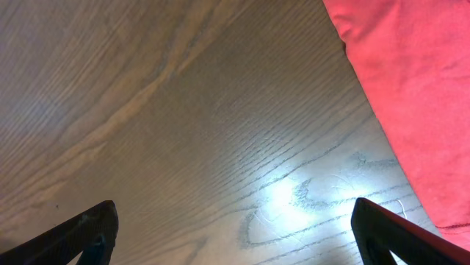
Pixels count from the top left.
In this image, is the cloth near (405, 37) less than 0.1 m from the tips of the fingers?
no
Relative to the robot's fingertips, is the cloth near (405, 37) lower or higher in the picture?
higher
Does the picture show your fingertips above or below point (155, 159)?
below
